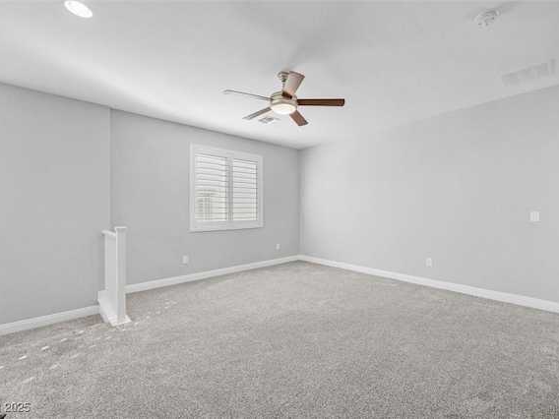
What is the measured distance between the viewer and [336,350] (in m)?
2.34

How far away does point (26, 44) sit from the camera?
7.79ft

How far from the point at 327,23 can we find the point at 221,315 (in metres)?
3.00

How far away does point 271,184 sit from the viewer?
584cm

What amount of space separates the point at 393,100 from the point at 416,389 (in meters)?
3.15

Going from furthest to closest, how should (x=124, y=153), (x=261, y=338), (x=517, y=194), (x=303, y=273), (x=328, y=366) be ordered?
(x=303, y=273), (x=124, y=153), (x=517, y=194), (x=261, y=338), (x=328, y=366)

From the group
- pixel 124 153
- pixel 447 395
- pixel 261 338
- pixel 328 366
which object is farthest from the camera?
pixel 124 153

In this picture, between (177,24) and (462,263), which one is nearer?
(177,24)

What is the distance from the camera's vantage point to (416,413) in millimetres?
1597

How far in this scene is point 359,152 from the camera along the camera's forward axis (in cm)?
519

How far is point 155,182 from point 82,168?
983mm

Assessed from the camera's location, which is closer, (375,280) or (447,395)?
(447,395)

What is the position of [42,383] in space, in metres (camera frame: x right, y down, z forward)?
(-1.63, 1.20, 1.99)

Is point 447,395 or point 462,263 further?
point 462,263

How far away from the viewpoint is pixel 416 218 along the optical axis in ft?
14.4

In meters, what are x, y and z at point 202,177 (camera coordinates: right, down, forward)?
(-1.32, -0.55, 4.82)

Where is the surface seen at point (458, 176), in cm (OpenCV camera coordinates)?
(257, -47, 390)

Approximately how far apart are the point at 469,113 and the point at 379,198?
1810 mm

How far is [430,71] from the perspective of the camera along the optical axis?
275 cm

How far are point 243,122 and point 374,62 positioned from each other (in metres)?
2.30

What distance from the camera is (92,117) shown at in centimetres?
355

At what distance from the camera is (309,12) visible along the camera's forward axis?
6.40 ft

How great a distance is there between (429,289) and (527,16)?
332cm
